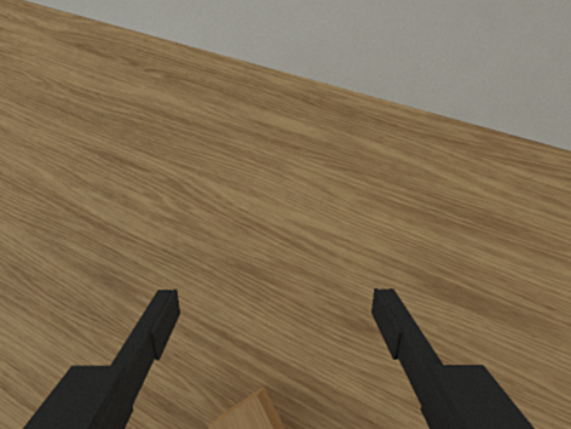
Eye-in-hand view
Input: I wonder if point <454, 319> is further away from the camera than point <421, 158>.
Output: No.
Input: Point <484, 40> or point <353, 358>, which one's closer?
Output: point <353, 358>
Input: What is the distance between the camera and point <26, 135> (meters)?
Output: 0.343
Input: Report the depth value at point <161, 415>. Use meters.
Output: 0.237
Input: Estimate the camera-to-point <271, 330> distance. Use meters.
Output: 0.251
